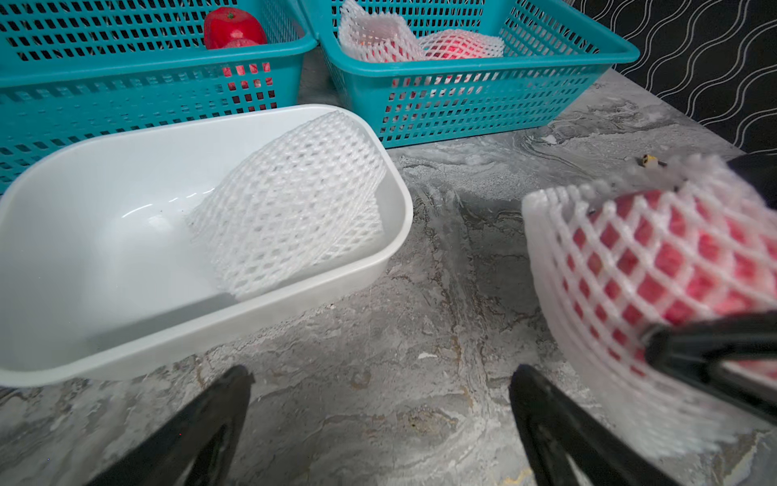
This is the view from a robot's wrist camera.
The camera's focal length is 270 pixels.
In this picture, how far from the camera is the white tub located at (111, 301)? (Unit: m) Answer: 0.197 m.
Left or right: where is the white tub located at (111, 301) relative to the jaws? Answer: Left.
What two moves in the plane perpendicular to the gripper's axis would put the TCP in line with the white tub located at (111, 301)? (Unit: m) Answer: Left 0.197 m / down 0.044 m.
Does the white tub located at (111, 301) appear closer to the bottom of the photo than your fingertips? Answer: No.
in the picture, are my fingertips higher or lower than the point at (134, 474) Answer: Higher.
